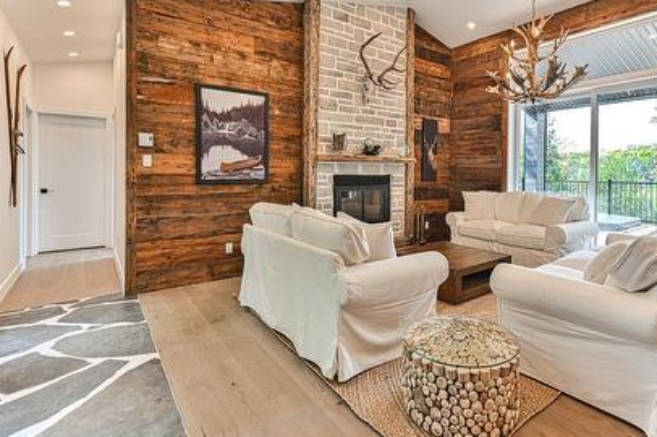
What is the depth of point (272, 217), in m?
3.032
